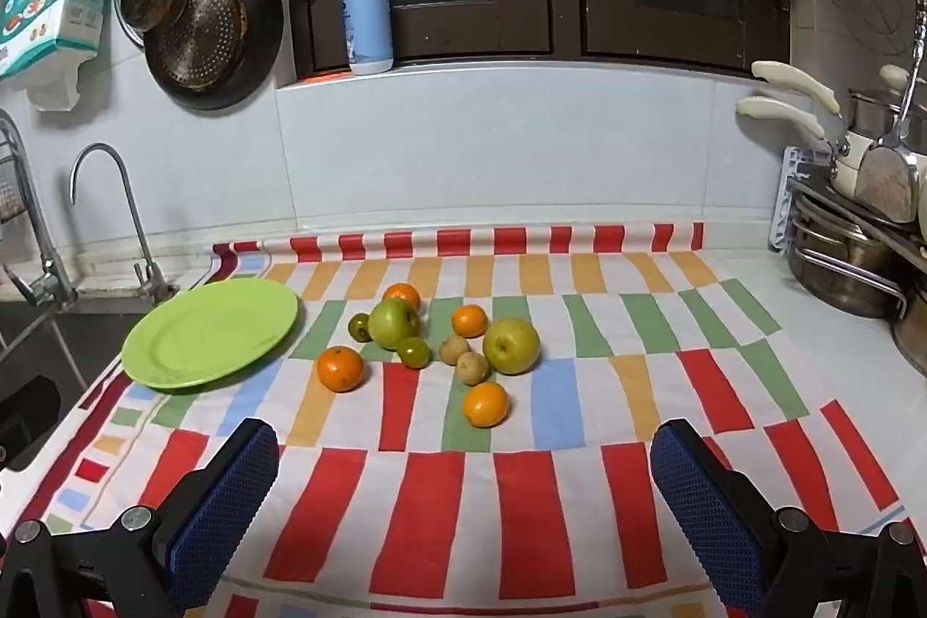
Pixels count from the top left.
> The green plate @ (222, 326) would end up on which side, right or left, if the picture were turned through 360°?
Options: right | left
left
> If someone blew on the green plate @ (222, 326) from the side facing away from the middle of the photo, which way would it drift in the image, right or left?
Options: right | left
right
